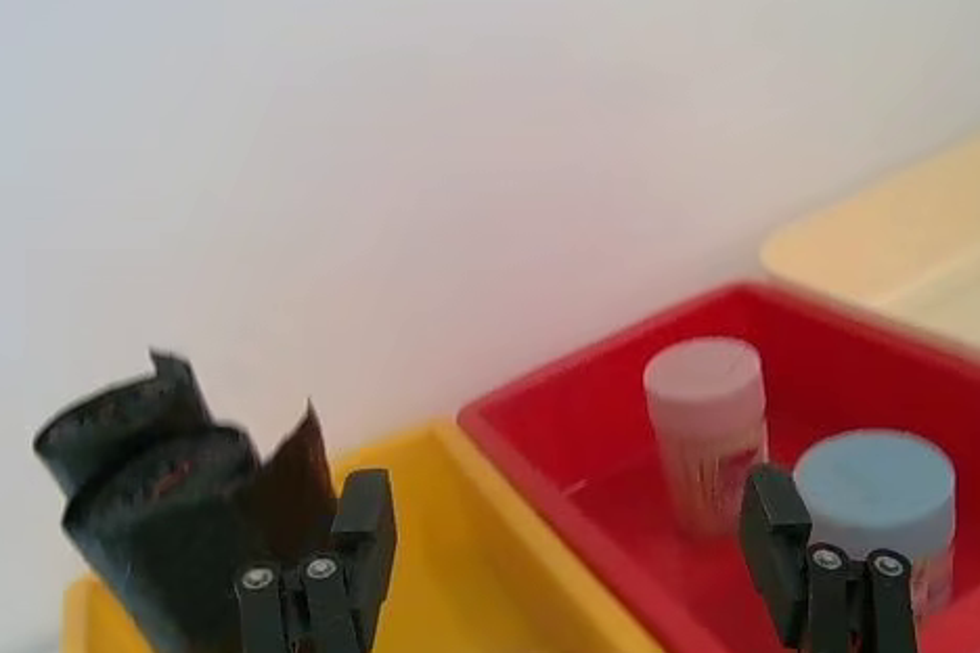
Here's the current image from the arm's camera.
### width of the pink-white jar?
0.04 m.

### Could you tell me how long the pink-white jar is in the real world?
0.08 m.

